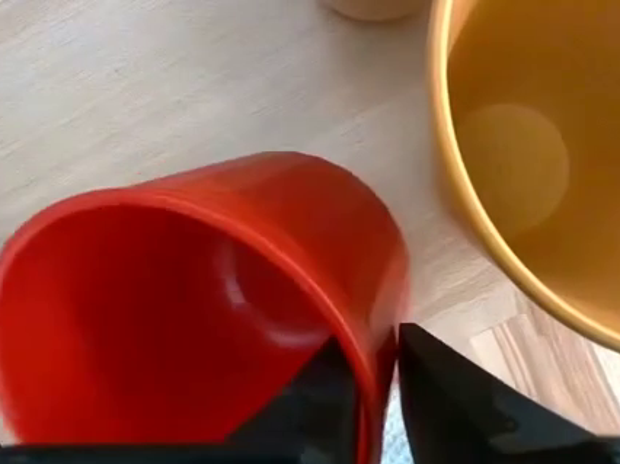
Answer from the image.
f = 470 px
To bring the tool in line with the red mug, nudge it left.
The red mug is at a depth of 5.6 inches.
